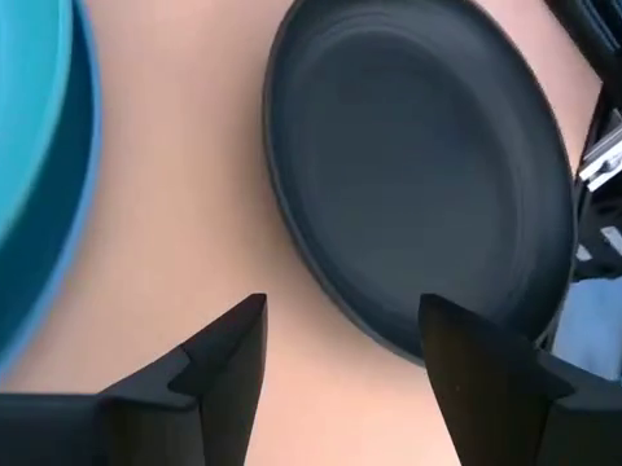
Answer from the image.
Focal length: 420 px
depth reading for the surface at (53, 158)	123 mm
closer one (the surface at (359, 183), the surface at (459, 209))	The surface at (359, 183)
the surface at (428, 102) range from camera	233 mm
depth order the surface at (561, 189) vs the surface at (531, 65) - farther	The surface at (531, 65)
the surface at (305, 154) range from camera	184 mm
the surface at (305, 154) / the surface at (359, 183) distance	31 mm
